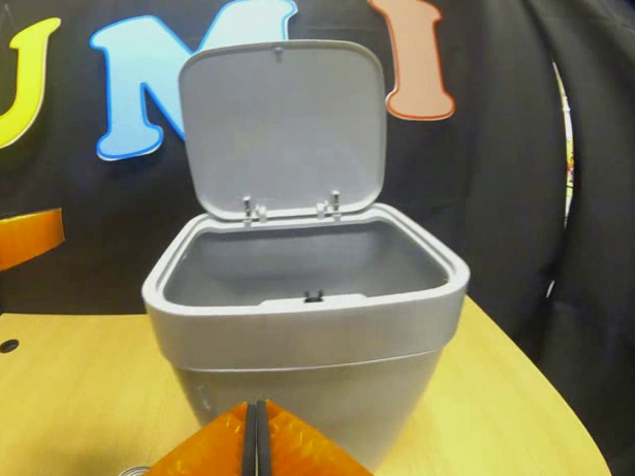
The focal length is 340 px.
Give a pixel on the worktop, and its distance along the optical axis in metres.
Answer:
(55, 422), 0.283 metres

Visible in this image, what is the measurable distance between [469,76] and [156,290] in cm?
64.4

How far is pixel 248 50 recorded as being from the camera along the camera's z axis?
0.794ft

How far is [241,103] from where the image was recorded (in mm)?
268

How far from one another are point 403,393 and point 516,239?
0.58m

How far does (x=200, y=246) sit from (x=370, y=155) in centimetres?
19.1

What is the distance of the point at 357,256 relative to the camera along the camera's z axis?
0.35m

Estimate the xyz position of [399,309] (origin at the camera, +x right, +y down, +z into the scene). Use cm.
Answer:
(4.3, 4.0, 16.4)

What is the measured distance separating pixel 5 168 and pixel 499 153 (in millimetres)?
939

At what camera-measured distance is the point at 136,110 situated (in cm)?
41.2

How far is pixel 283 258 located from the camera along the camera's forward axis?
1.139 feet

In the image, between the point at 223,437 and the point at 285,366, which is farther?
the point at 285,366

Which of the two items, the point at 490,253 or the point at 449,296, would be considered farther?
the point at 490,253

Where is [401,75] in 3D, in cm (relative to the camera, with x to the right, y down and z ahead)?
(15.3, -30.6, 48.0)

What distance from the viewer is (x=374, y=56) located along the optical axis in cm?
25.9

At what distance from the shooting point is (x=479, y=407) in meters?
0.35

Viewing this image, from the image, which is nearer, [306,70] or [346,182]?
[306,70]

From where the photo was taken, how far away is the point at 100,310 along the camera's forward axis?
0.55 meters
